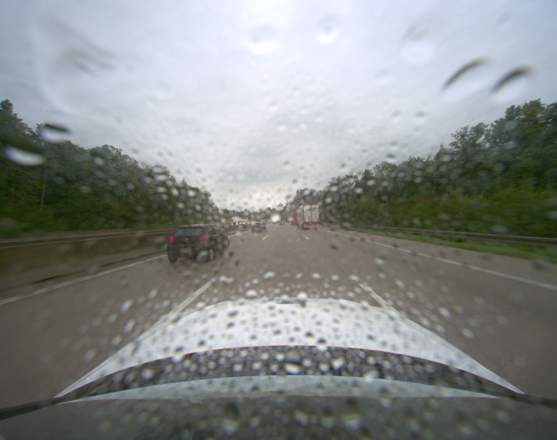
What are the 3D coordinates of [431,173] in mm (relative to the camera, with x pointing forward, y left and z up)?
(56301, -41643, 12414)

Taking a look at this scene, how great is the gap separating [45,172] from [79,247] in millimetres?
75772

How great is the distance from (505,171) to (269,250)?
1667 inches

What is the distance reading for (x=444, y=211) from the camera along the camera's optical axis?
57.7ft

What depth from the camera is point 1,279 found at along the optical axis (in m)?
5.03

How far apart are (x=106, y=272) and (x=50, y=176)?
7599 cm

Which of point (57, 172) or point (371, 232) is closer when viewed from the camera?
point (371, 232)

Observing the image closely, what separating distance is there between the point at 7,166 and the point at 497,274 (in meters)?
76.1

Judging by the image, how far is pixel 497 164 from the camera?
3186 cm

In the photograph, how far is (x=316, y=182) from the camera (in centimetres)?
3118

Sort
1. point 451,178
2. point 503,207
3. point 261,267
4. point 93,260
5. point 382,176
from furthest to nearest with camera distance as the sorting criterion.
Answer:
point 382,176 → point 451,178 → point 503,207 → point 93,260 → point 261,267

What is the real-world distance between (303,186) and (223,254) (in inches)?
918

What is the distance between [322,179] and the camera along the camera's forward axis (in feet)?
102

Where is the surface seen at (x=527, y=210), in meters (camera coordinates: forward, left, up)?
(11.38, -13.82, 0.54)

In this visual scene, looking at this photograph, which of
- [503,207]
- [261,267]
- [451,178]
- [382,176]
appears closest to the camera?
[261,267]

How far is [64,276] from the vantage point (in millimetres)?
6257

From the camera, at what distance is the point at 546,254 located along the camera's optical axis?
24.6ft

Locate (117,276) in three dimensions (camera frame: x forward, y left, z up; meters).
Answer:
(6.16, 4.68, -1.62)

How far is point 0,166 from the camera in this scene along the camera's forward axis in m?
47.0

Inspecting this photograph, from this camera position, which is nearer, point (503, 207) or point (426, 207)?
point (503, 207)

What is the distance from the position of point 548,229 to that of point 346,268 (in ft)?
38.5

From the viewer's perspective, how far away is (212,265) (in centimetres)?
739

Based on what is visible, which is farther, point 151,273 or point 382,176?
point 382,176
